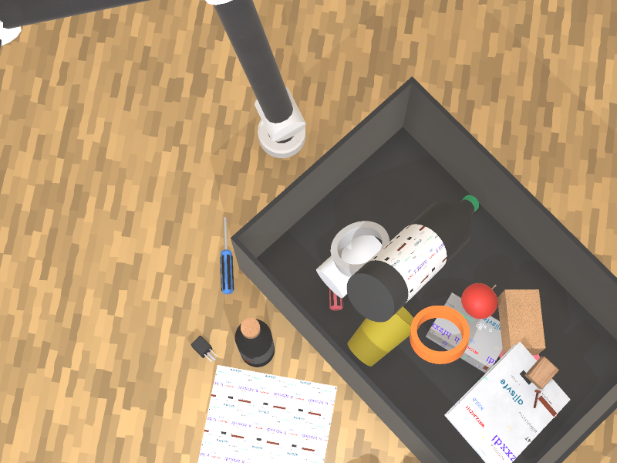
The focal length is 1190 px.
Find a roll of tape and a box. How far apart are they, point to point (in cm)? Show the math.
Roll of tape: at (350, 235), depth ≈ 197.8 cm
Box: at (521, 319), depth ≈ 194.9 cm
Offset across the image ≈ 31.2 cm
Depth offset = 197.8 − 194.9 = 2.9 cm
Distance = √(offset across the image² + depth offset²) = √(31.2² + 2.9²) = 31.3 cm
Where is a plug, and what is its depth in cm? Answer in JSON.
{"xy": [203, 348], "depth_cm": 202.0}
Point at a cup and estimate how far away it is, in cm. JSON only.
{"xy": [380, 336], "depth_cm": 196.5}
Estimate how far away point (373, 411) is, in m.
2.028
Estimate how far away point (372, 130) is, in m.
1.993
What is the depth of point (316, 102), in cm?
216.9
